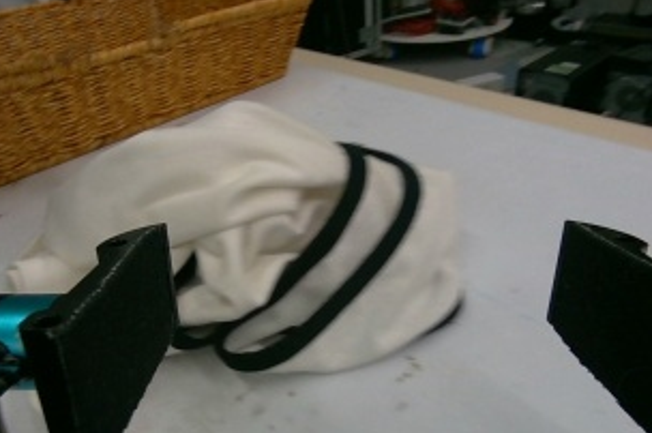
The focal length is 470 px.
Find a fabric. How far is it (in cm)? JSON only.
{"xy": [312, 224], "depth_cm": 20.0}
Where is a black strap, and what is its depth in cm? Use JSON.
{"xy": [249, 361], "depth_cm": 18.6}
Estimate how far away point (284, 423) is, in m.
0.182
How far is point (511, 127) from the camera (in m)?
0.372
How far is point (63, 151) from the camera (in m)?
0.381
